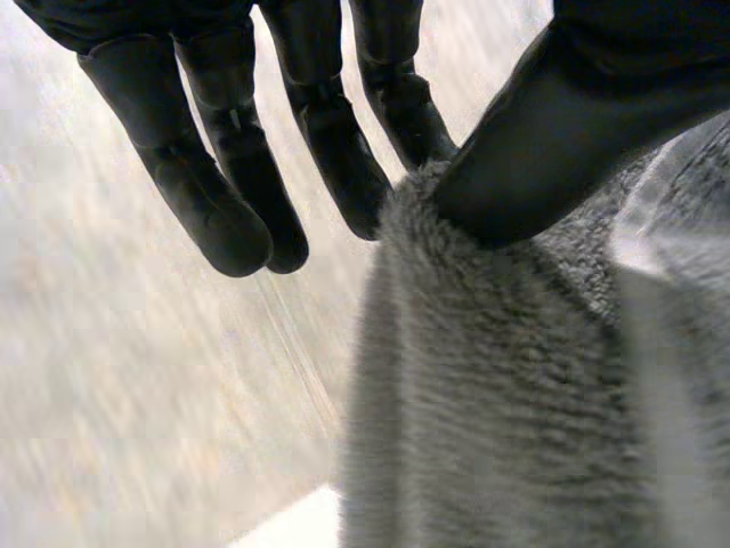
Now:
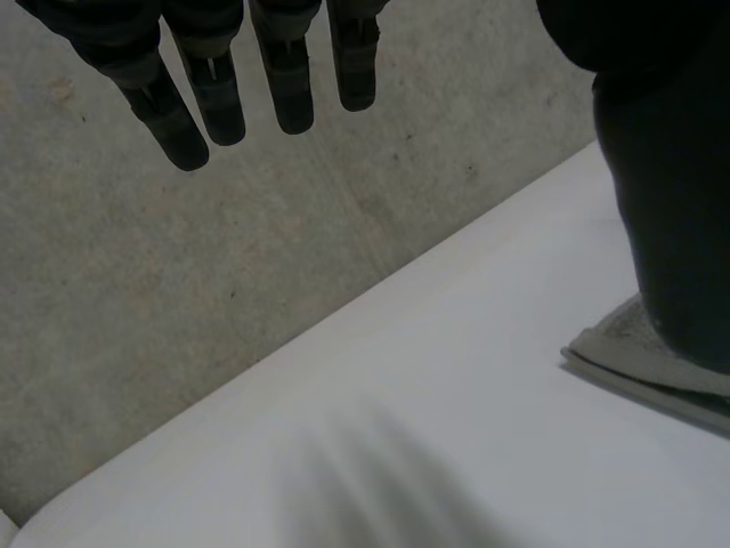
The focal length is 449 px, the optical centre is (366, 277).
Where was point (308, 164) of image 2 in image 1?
[275, 347]
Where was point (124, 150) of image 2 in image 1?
[82, 334]
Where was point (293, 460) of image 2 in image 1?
out of view
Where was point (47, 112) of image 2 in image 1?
[9, 297]
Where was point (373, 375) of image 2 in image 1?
out of view
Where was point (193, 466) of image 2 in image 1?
out of view
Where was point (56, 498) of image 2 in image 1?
out of view
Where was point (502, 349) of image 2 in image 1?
out of view
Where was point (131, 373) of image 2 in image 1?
out of view
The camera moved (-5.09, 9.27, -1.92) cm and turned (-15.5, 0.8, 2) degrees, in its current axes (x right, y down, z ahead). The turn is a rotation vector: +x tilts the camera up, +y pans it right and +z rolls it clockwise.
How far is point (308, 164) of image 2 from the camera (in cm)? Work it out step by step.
In image 1: (275, 347)
Lens distortion: small
Without the rotation = (275, 347) rotated by (15.5, -0.8, -2) degrees = (269, 228)
Disparity in y = 228 - 164 = 64 px
Pixels from centre = 228 - 277 = -49 px
Depth = (focal length * move down - pixels from centre * move ahead) / disparity = (449 * 9.27 - (-49) * (-1.92)) / 64 = (4162.23 - 94.08) / 64 = 4068.15 / 64 = 63.6 cm
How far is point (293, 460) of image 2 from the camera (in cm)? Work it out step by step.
In image 1: out of view, so can't triangulate
Depth by eye: about 37.2 cm
